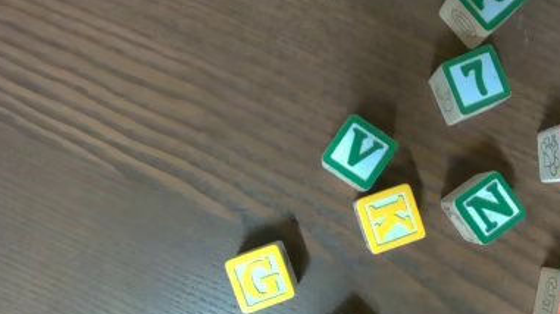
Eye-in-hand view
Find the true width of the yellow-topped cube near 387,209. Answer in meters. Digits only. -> 0.031
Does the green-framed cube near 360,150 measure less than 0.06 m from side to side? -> Yep
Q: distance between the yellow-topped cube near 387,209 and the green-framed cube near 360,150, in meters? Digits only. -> 0.034
